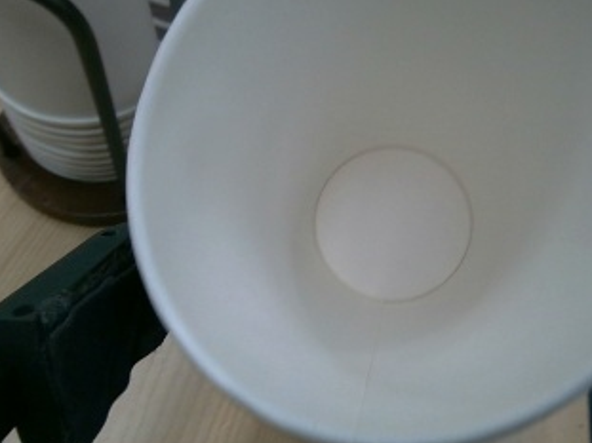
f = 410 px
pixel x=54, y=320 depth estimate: 64 mm.
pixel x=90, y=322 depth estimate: 70 mm.
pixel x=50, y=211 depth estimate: 215 mm.
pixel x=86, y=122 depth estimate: 184 mm.
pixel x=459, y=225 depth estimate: 116 mm.
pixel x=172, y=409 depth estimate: 186 mm.
